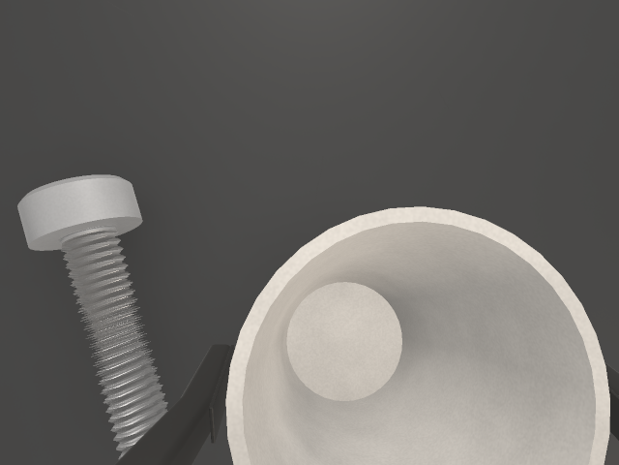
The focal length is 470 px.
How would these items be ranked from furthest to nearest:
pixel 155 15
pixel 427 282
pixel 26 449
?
pixel 155 15 > pixel 26 449 > pixel 427 282

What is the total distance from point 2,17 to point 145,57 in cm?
6.0

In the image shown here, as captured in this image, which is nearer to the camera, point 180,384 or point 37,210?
point 37,210

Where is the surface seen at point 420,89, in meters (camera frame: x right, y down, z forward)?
(0.048, -0.062, 0.204)

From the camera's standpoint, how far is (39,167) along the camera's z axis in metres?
0.188

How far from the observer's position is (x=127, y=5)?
0.198 meters

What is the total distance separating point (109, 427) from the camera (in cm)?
17.9

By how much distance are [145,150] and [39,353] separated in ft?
0.291

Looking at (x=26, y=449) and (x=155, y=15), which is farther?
(x=155, y=15)

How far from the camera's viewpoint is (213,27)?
0.200 metres

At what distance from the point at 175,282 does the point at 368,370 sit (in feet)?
0.277

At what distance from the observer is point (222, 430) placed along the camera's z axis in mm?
182

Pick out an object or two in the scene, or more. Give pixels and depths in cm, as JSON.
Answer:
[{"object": "cup", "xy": [418, 353], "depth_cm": 17.2}, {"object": "bolt", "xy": [101, 288], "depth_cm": 16.1}]

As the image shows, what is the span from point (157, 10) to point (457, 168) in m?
0.145

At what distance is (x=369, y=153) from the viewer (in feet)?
0.654

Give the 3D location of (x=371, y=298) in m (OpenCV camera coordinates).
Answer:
(0.025, 0.027, 0.188)

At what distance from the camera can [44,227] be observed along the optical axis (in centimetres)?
15.0

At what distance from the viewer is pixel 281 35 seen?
20.2 cm
